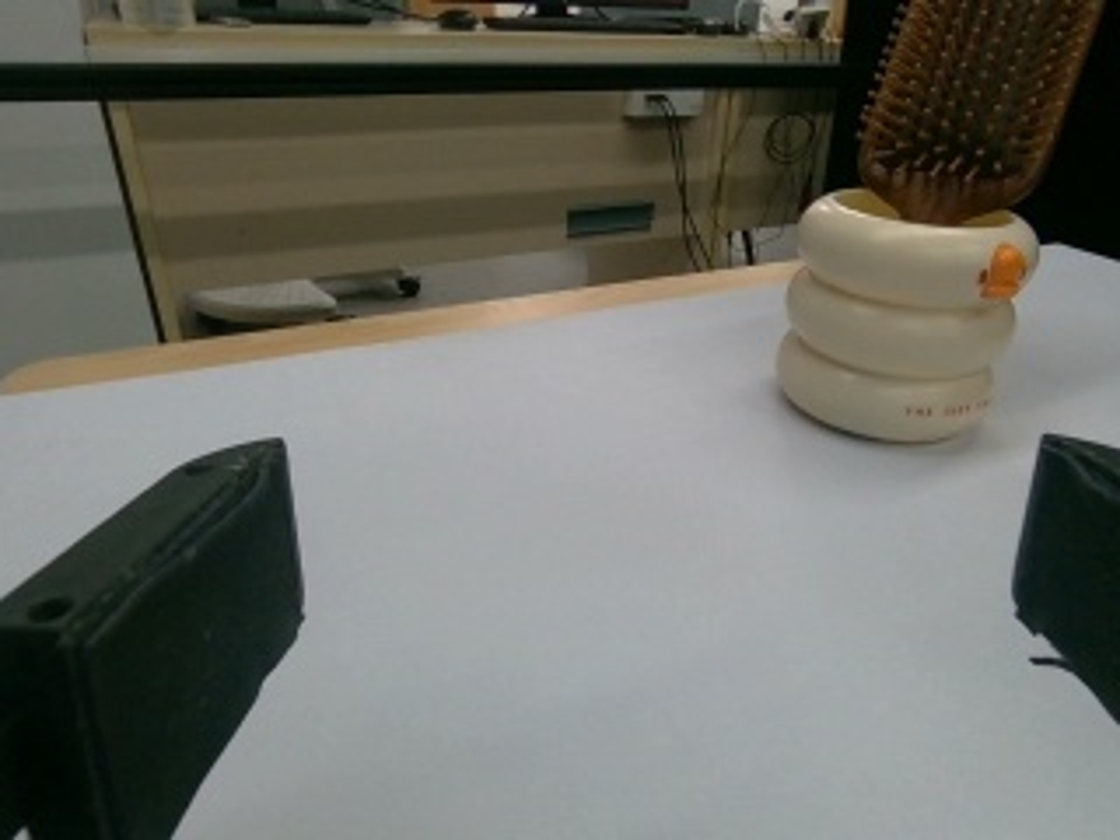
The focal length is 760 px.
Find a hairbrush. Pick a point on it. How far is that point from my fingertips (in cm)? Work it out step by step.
Where the fingertips would meet: at (639, 470), depth ≈ 11.4 cm
Hairbrush: at (985, 57), depth ≈ 33.4 cm
Ahead = object depth - fingertip depth = 33.4 - 11.4 = 22.0 cm
Right of the fingertips ≈ 17.2 cm
Down from the fingertips ≈ -16.8 cm
Total distance = √(ahead² + right² + down²) = √(22.0² + 17.2² + (-16.8)²) = 32.6 cm
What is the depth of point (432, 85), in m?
1.073
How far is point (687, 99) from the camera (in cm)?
156.7
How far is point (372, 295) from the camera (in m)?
2.152
